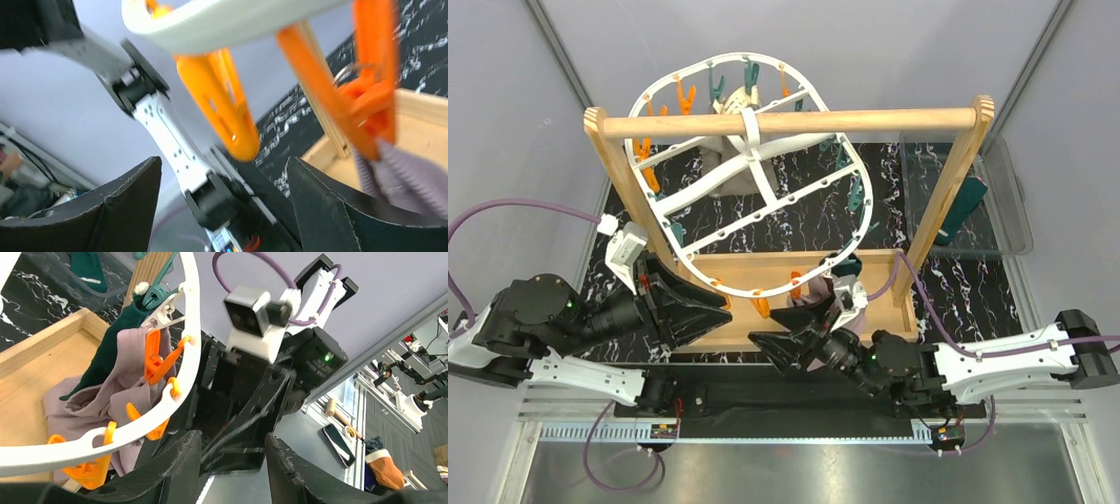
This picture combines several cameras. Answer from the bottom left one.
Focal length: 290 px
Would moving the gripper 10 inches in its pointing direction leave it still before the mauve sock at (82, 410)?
no
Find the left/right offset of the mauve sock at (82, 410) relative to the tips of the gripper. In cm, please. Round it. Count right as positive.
-24
